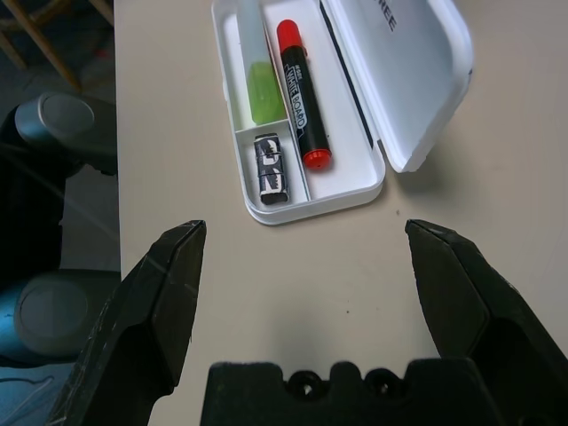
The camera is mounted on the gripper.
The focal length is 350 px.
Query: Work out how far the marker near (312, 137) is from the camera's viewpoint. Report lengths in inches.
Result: 8.4
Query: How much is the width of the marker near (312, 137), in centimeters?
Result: 1.7
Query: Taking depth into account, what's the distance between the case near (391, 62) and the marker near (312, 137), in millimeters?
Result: 62
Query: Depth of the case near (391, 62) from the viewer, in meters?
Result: 0.201
